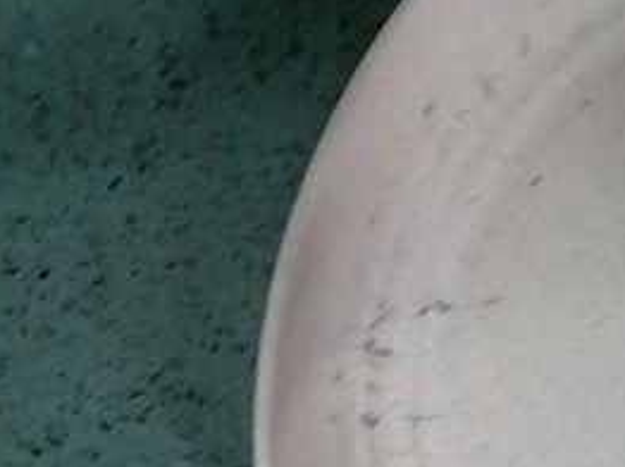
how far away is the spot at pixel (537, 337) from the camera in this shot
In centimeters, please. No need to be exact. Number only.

18

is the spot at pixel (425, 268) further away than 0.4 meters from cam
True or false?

false

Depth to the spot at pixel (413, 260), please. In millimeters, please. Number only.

174

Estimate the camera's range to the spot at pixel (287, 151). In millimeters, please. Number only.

175

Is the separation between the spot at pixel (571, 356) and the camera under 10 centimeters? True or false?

false

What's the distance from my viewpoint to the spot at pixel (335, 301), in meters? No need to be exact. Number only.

0.16

